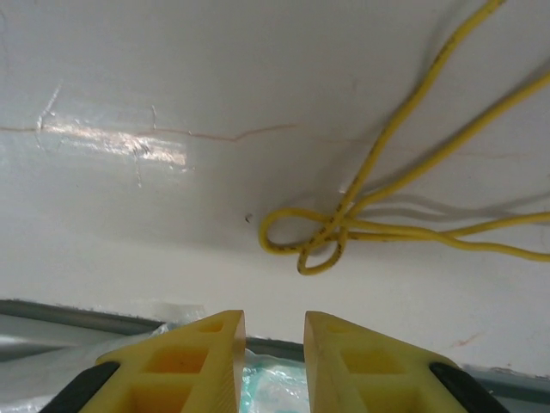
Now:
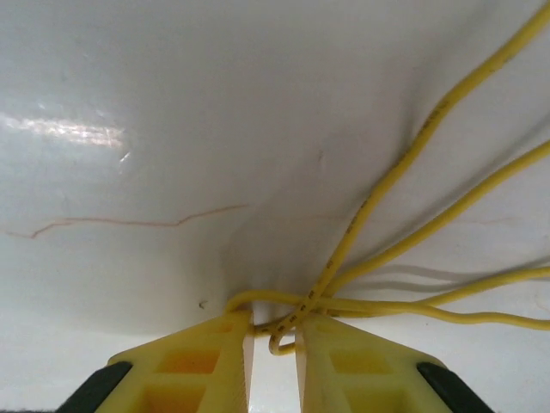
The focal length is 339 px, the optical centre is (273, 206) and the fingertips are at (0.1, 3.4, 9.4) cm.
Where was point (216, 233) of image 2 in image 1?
[265, 150]
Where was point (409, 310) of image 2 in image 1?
[424, 237]
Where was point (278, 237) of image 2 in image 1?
[314, 158]
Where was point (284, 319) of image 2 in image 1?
[307, 241]
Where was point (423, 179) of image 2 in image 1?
[434, 111]
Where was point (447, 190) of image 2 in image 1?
[455, 122]
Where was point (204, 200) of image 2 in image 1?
[259, 119]
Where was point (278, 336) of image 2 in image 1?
[304, 257]
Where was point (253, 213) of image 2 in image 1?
[297, 134]
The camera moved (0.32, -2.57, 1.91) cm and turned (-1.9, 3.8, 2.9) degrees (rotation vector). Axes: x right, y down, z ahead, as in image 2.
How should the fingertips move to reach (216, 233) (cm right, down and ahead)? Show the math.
Same point in image 1: (265, 150)
Lens distortion: small
Without the rotation = (265, 150) rotated by (1.9, -3.8, -2.9) degrees = (239, 139)
Shift in y = 139 − 233 = -94 px
Pixels from centre = 139 − 206 = -67 px
Depth = (focal length × move down − pixels from centre × move ahead) ÷ shift = (339 × (-2.57) − (-67) × 1.91) ÷ (-94) = (-871.23 − (-127.97)) ÷ (-94) = -743.26 ÷ (-94) = 7.9 cm
Right of the camera = (x − centre x) × depth ÷ focal length = (216 − 273) × 7.9 ÷ 339 = -1.3 cm
Down from the camera = (y − centre y) × depth ÷ focal length = (233 − 206) × 7.9 ÷ 339 = 0.6 cm
Offset = (right, down, depth) − fingertips = (-1.3, 0.6, 7.9) − (0.1, 3.4, 9.4) = (-1.4, -2.8, -1.5) cm
Would closing now pinch that exact spot? no
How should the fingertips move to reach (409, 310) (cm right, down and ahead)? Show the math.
Same point in image 1: (424, 237)
Lens distortion: small
Without the rotation = (424, 237) rotated by (1.9, -3.8, -2.9) degrees = (399, 218)
Shift in y = 218 − 310 = -92 px
Pixels from centre = 218 − 206 = 12 px
Depth = (focal length × move down − pixels from centre × move ahead) ÷ shift = (339 × (-2.57) − 12 × 1.91) ÷ (-92) = (-871.23 − 22.92) ÷ (-92) = -894.15 ÷ (-92) = 9.7 cm
Right of the camera = (x − centre x) × depth ÷ focal length = (409 − 273) × 9.7 ÷ 339 = 3.9 cm
Down from the camera = (y − centre y) × depth ÷ focal length = (310 − 206) × 9.7 ÷ 339 = 3.0 cm
Offset = (right, down, depth) − fingertips = (3.9, 3.0, 9.7) − (0.1, 3.4, 9.4) = (3.8, -0.4, 0.3) cm
Would closing now pinch that exact spot? maybe
